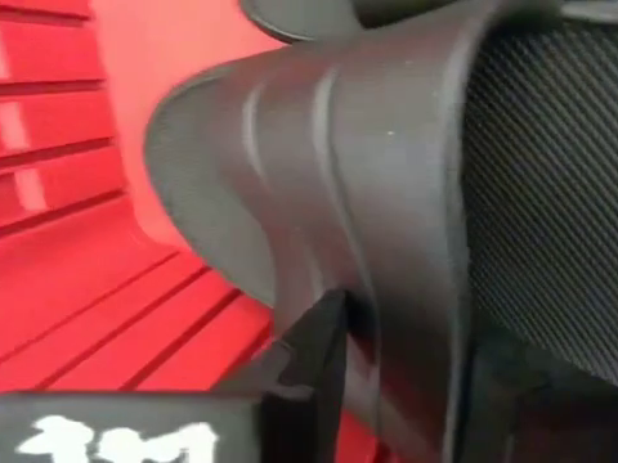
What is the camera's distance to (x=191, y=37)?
20.7 cm

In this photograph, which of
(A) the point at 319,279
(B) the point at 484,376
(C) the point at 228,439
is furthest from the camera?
(A) the point at 319,279

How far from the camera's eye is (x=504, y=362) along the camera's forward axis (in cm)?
6.3

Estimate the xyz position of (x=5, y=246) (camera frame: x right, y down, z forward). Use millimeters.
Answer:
(-143, 7, 208)

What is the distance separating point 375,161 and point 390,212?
10 millimetres

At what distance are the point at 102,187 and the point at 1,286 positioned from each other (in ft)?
0.25

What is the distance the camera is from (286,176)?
0.341 ft

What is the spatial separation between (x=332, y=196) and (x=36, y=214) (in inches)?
7.71

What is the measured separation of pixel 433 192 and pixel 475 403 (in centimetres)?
3.8

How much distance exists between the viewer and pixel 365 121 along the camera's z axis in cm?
7.9

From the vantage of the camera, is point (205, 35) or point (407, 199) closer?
point (407, 199)

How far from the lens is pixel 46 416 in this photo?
0.120 ft

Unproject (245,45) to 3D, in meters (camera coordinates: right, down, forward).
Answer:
(-0.030, -0.089, 0.201)

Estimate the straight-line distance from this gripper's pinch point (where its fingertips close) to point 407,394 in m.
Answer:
0.02

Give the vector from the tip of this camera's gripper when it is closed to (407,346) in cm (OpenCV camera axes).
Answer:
(0.1, 0.6, -2.0)

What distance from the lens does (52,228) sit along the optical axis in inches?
8.95

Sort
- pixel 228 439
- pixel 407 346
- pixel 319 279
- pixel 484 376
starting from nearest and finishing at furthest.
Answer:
pixel 228 439
pixel 484 376
pixel 407 346
pixel 319 279

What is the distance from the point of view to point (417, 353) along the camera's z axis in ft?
0.28

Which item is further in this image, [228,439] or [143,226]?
[143,226]

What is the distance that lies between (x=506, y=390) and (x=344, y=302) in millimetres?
42

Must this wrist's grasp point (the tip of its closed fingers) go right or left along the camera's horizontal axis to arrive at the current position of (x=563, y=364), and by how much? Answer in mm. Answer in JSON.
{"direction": "right", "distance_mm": 20}

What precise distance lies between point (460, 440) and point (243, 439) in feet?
0.20

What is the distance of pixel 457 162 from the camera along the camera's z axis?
0.07m

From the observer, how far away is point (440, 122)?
66 mm

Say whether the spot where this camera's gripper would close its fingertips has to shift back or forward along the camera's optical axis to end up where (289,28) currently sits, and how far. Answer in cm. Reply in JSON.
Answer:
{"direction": "forward", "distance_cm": 6.1}

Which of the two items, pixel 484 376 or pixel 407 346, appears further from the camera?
pixel 407 346

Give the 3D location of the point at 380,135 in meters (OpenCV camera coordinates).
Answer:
(0.013, -0.018, 0.076)
